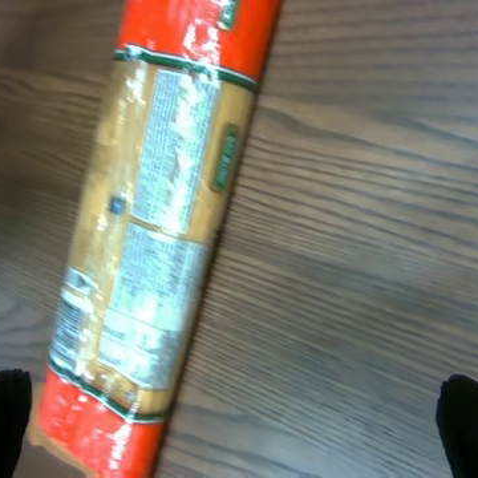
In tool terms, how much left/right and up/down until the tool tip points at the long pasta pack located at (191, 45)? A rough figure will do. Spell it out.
Left twenty-one millimetres and up sixty-nine millimetres.
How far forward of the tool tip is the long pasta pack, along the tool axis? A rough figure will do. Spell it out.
One hundred fifty millimetres.
